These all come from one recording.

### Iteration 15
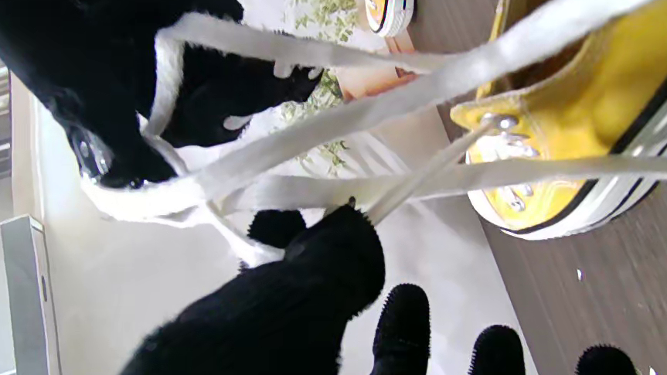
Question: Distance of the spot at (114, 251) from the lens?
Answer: The spot at (114, 251) sits about 55.8 cm away.

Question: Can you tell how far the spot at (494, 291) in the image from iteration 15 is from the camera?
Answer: Roughly 44.4 cm from the viewpoint.


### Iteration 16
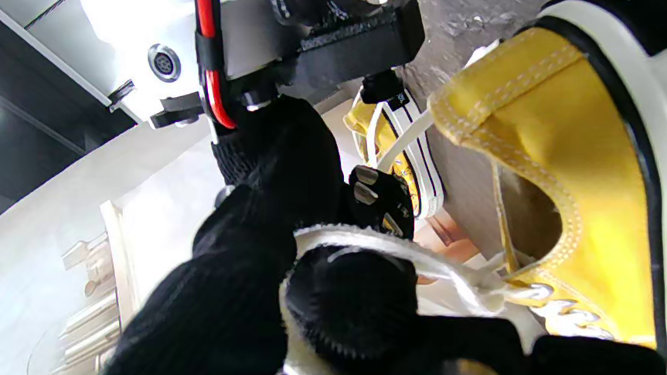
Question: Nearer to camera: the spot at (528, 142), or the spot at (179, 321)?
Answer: It looks like the spot at (179, 321) is nearer.

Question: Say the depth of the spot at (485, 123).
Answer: About 10.3 cm from the camera.


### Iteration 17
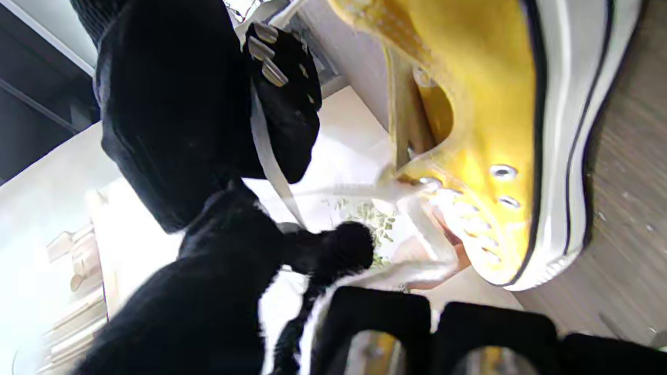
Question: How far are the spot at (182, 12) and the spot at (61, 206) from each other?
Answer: It comes to 84.6 cm.

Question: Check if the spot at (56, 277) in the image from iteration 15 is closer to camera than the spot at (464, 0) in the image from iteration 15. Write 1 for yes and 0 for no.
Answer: 0

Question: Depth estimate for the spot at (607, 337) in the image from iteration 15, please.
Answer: It's about 21.9 cm away.

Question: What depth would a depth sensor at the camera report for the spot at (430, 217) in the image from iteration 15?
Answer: Roughly 48.2 cm from the viewpoint.

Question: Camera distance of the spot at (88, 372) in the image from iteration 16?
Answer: The depth is 69.3 cm.

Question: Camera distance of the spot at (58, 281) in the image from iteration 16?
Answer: 83.2 cm or so.

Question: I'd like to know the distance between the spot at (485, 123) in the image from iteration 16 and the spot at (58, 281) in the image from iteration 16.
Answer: 94.1 cm or so.

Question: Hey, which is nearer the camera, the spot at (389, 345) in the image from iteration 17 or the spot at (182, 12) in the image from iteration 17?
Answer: The spot at (389, 345) in the image from iteration 17 sits closer.

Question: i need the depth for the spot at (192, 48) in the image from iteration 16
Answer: Close to 15.1 cm.

